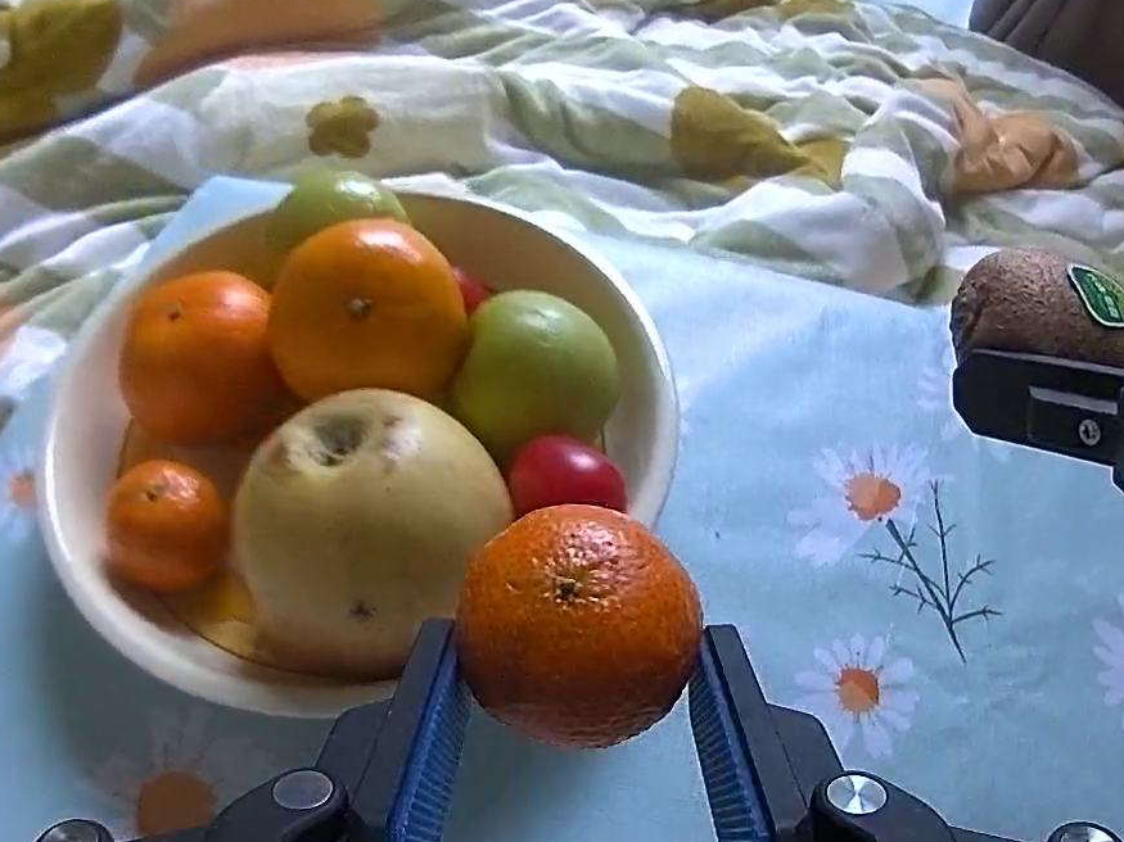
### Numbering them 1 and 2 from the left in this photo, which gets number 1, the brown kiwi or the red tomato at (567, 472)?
the red tomato

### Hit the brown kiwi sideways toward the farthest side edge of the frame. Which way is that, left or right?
left

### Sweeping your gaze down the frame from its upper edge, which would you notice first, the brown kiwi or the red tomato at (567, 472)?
the brown kiwi

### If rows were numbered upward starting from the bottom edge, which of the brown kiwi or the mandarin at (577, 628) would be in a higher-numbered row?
the brown kiwi

